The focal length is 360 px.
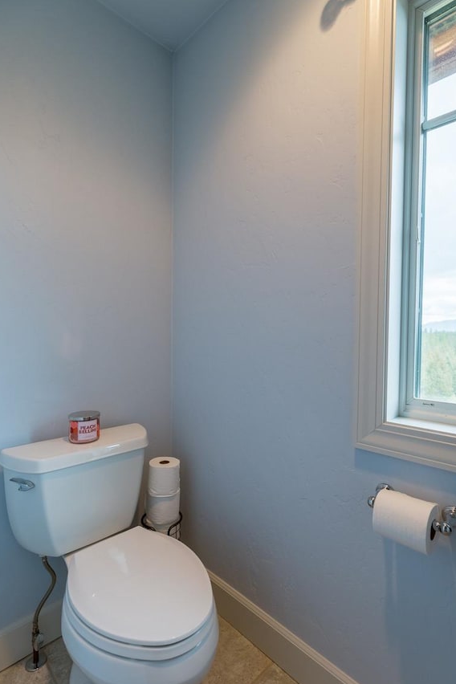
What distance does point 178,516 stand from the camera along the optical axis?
1.41 meters

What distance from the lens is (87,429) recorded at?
119 cm

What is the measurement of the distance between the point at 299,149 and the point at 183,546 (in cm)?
129

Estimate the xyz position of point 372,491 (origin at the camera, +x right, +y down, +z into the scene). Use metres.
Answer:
(0.39, 0.41, 0.95)

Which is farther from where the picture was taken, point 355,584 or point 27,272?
point 27,272

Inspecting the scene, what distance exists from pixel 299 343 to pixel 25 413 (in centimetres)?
96

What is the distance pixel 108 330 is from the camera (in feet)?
4.72

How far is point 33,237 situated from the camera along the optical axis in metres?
1.25

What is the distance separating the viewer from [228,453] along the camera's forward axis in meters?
1.37

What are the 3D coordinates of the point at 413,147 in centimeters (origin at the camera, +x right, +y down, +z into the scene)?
(49, -52, 94)

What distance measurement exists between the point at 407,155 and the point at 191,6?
1071 mm

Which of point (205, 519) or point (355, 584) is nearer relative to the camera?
point (355, 584)

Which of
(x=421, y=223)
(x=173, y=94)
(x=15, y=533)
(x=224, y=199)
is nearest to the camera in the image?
(x=421, y=223)

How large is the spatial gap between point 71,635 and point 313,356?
0.94 meters

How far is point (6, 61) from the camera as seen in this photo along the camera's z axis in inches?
46.2

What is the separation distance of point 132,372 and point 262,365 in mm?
596

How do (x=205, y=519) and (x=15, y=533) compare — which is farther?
(x=205, y=519)

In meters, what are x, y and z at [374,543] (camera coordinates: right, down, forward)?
(0.40, 0.55, 0.95)

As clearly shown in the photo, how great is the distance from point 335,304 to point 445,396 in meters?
0.37

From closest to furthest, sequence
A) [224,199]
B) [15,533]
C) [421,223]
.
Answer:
[421,223] → [15,533] → [224,199]

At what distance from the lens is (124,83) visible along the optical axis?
1.45m

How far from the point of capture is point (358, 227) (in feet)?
3.14

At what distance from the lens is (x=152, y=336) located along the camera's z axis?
1.58 m
